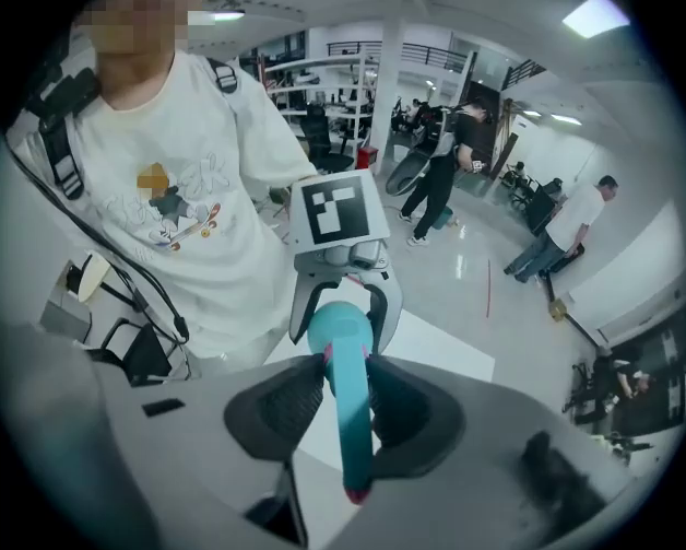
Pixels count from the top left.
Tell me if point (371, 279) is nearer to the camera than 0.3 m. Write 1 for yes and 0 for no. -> 1
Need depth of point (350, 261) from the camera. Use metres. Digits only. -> 0.163
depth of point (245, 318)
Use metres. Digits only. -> 0.376
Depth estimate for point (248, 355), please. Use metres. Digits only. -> 0.499
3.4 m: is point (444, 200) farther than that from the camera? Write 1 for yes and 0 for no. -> 0
